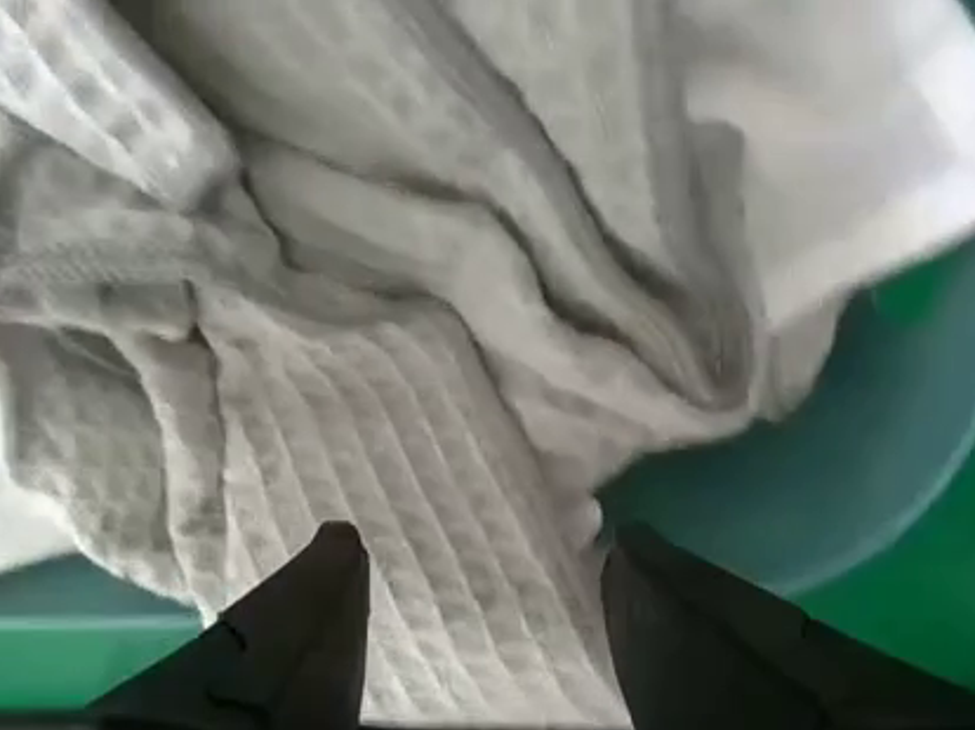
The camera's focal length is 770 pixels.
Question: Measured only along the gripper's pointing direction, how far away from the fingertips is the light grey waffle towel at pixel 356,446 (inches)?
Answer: 1.7in

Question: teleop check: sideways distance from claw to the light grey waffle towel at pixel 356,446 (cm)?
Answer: left: 2.1cm

